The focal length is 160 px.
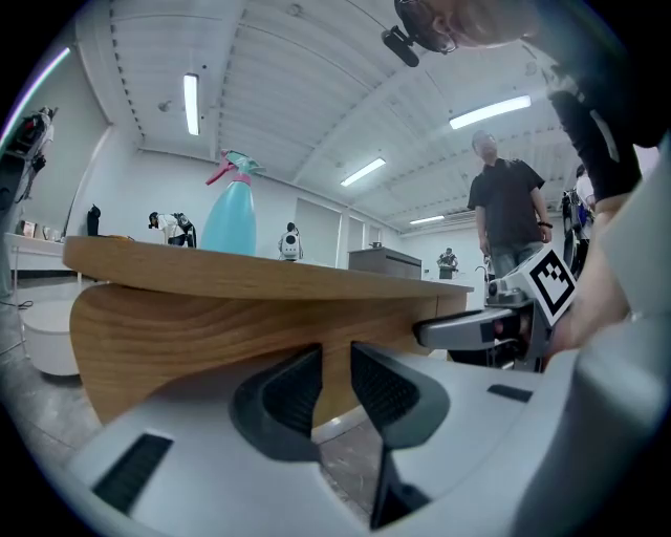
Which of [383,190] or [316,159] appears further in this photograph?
[383,190]

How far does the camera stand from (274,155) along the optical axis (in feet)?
9.112

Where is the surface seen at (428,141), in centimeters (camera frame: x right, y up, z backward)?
(155.8, 214.0, -204.4)

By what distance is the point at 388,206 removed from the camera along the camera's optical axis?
183.72 inches

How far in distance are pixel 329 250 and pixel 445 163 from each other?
137.10 inches

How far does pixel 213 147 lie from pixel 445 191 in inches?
206.01

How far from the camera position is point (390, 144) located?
230.3 cm

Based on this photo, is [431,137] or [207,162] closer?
[431,137]

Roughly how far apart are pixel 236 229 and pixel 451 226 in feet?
19.743

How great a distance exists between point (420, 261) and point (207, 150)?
433.9cm

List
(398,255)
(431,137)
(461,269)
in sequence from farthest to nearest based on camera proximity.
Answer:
(461,269) → (431,137) → (398,255)

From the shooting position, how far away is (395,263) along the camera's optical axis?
4.521 feet

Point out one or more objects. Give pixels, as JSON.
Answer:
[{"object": "drawer", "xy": [199, 341]}]

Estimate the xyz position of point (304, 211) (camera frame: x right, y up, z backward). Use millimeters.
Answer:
(-836, 1475, -4019)

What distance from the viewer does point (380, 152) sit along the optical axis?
2.549 meters

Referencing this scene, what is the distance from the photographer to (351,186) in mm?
3825

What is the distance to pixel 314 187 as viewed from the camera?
3865 mm

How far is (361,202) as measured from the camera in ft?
14.113
